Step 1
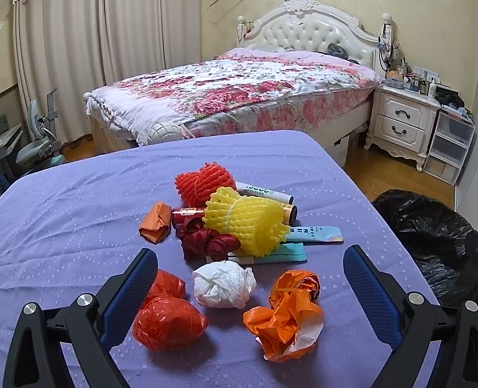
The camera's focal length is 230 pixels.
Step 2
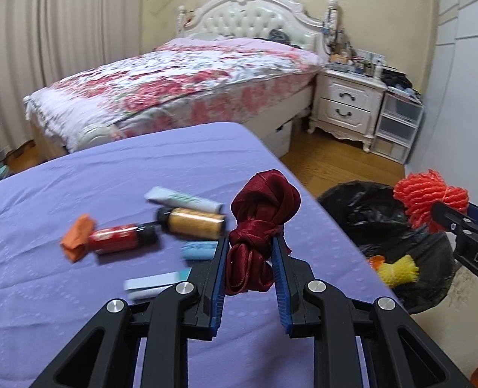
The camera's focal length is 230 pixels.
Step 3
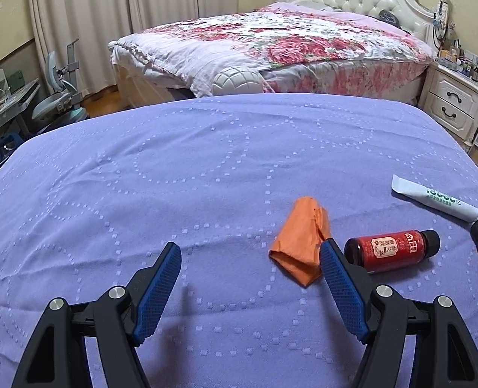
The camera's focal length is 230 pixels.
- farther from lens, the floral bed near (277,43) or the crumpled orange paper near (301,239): floral bed
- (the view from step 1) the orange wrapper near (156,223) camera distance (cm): 24.6
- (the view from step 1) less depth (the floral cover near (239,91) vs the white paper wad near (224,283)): white paper wad
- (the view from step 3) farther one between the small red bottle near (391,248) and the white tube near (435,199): white tube
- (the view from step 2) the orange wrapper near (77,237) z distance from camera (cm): 19.3
